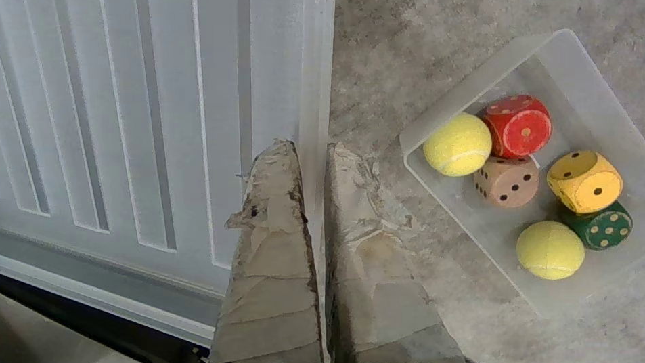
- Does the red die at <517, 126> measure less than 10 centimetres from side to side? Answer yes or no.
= yes
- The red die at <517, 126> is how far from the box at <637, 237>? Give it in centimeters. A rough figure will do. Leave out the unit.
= 20
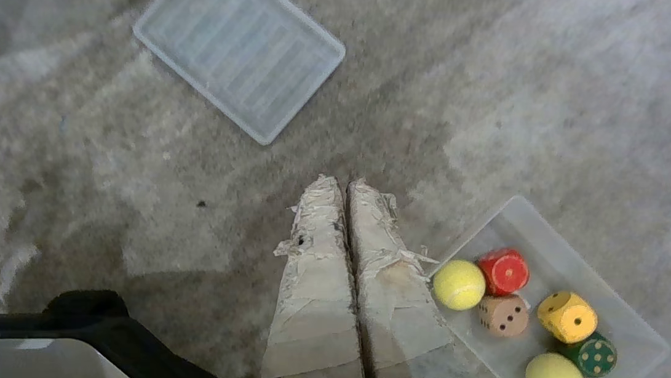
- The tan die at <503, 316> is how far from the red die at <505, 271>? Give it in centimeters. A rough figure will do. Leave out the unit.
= 6
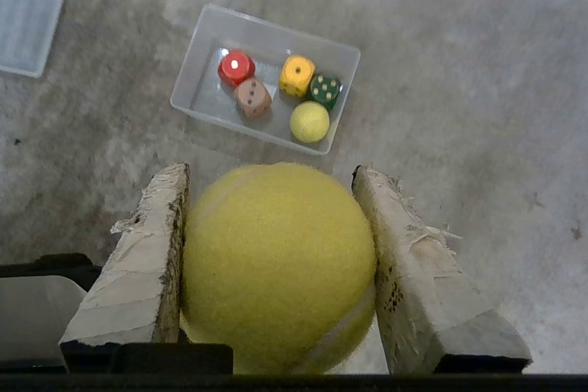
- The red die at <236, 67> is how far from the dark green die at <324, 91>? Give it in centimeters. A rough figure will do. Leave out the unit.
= 15
